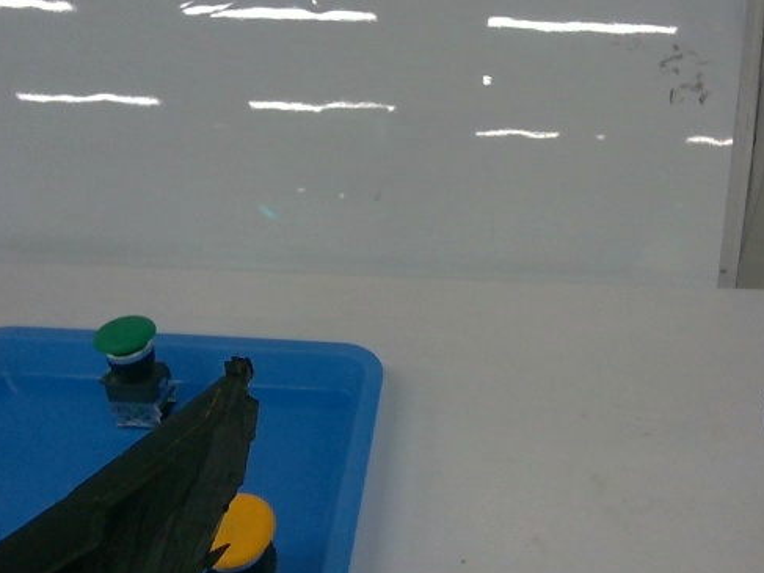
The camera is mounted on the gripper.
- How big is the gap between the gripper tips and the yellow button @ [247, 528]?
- 9 inches
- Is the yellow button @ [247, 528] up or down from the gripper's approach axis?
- down
